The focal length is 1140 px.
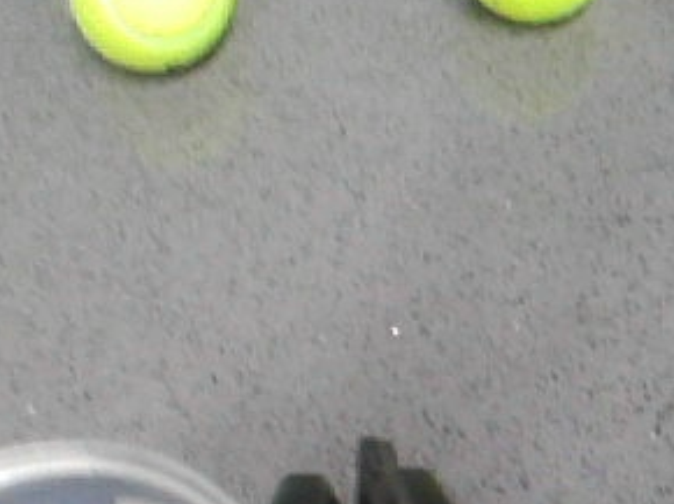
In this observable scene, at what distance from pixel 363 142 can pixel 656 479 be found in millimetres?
183

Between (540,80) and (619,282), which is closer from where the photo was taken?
(619,282)

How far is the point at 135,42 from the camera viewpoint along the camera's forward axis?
1.547ft

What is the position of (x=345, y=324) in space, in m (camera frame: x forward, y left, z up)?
(0.427, -0.003, -0.027)

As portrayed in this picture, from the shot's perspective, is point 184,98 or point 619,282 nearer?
point 619,282

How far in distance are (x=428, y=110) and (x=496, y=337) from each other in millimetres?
116

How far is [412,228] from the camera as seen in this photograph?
1.476 ft

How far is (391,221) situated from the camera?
0.452 m

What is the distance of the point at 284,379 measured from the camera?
0.415 meters

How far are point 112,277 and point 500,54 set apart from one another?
0.636 ft

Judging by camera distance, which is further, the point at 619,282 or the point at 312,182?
the point at 312,182

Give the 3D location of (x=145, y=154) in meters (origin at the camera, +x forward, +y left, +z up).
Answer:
(0.483, 0.081, 0.041)

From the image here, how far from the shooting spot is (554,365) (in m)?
0.410

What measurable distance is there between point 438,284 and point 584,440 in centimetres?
8.2

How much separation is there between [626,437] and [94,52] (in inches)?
11.44

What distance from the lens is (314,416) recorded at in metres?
0.405

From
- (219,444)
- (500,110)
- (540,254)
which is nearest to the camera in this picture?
(219,444)

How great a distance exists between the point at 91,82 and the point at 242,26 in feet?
0.238

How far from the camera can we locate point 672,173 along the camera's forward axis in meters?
0.456

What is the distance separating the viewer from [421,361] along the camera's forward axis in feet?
1.360

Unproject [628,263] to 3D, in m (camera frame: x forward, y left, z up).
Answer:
(0.433, -0.111, -0.004)

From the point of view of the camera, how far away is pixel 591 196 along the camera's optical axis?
1.484 ft

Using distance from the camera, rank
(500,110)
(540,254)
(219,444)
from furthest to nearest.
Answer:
(500,110) > (540,254) > (219,444)
